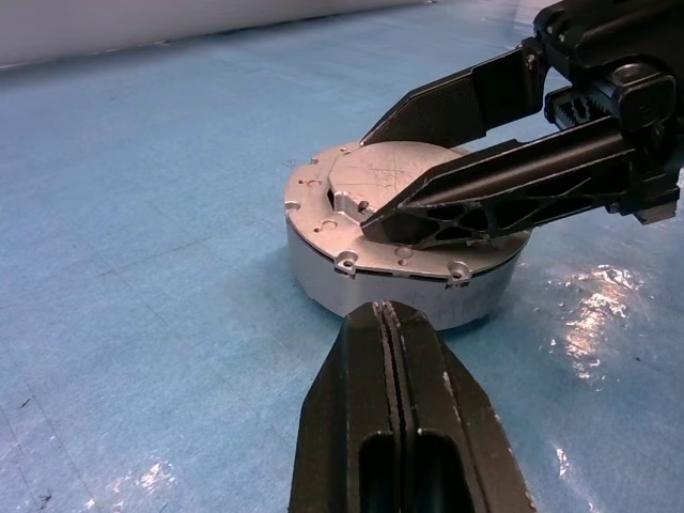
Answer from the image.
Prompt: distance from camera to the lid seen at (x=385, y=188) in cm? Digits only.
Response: 14.9

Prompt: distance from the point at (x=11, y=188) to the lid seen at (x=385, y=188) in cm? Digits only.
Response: 20.4

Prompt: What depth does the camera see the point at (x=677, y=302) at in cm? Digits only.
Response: 18.0

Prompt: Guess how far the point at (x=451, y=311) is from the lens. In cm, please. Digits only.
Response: 14.3

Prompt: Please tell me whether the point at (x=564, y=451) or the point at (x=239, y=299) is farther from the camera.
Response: point at (x=239, y=299)

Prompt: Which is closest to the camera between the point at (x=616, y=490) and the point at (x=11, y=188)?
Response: point at (x=616, y=490)

